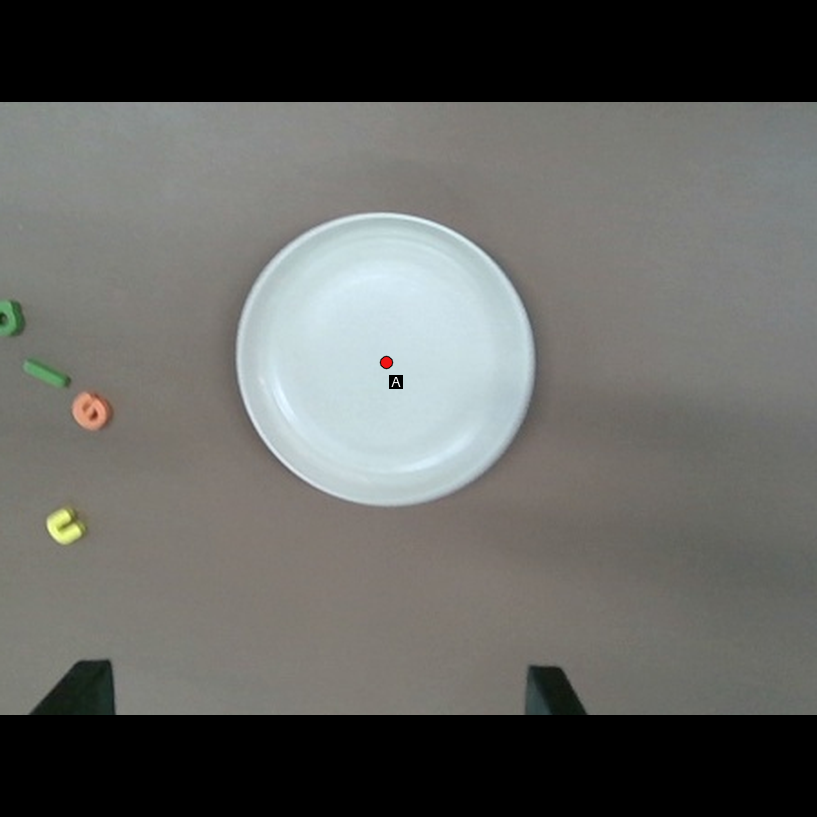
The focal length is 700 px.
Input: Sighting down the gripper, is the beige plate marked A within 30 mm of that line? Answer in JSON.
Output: {"result": false}
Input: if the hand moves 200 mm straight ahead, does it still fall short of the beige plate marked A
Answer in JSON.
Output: {"result": true}
